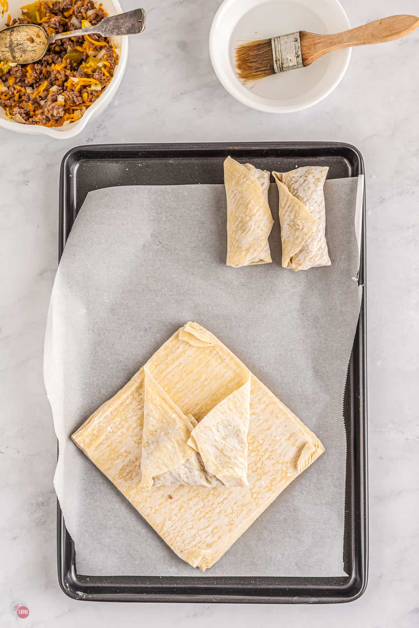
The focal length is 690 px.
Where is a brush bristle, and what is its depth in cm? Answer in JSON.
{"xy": [254, 60], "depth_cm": 65.1}
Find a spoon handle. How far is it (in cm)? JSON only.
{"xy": [110, 26], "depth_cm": 62.3}
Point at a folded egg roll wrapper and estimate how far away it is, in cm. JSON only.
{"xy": [247, 213], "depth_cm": 62.7}
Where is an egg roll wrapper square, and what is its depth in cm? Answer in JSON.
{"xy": [201, 393], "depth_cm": 64.2}
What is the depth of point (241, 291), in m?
0.650
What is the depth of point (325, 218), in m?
0.642
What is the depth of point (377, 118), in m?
0.682
